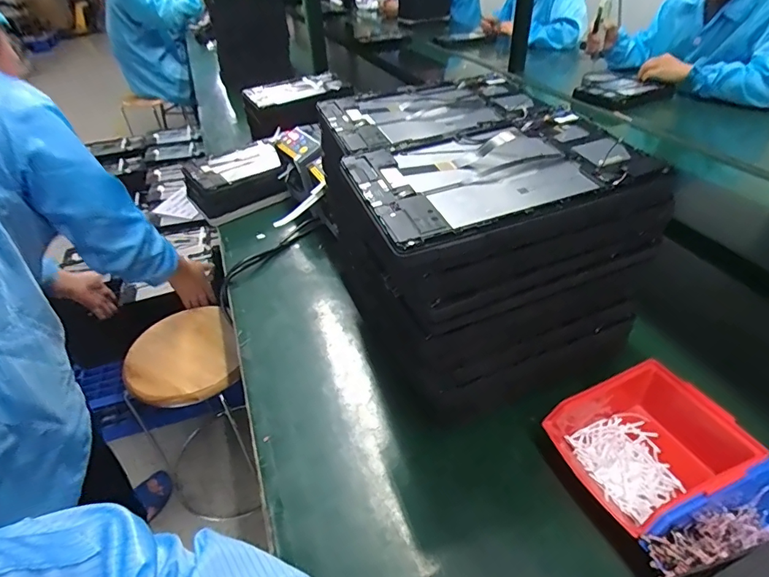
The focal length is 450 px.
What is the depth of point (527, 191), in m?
0.375
